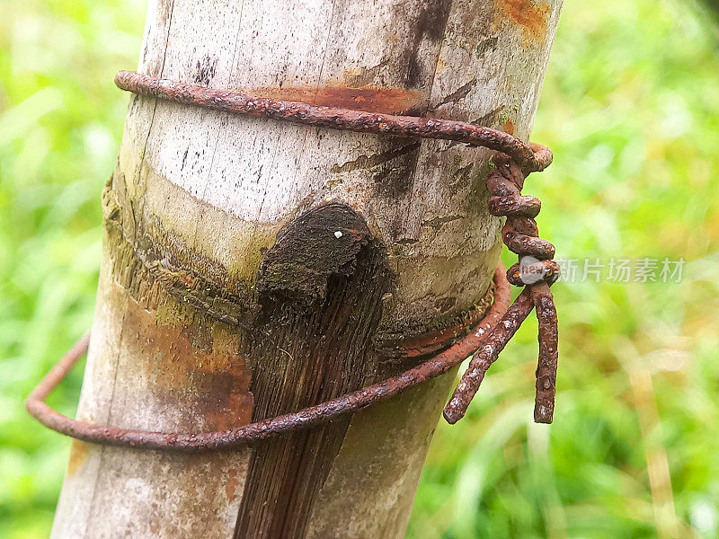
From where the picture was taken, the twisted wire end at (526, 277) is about eighteen centimetres away.
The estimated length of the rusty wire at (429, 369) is nine centimetres.
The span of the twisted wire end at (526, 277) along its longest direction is five centimetres.
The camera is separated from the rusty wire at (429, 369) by eighteen centimetres.
